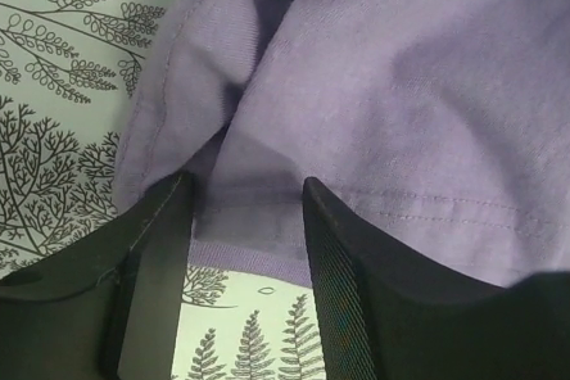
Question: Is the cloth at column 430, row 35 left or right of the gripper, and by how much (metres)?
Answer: 0.052 meters to the right or so.

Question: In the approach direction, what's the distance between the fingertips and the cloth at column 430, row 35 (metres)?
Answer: 0.027 meters.

